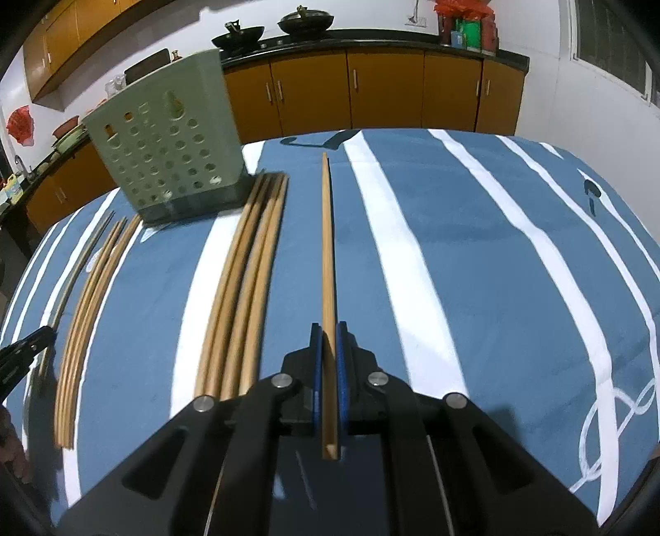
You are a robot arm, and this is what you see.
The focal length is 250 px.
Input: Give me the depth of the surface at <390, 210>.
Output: 7.6 inches.
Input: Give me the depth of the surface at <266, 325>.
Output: 5.5 inches.
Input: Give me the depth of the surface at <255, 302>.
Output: 5.8 inches.
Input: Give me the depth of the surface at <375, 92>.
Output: 42.2 inches.
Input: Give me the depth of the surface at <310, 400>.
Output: 2.7 inches.
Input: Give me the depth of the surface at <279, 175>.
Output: 9.3 inches.
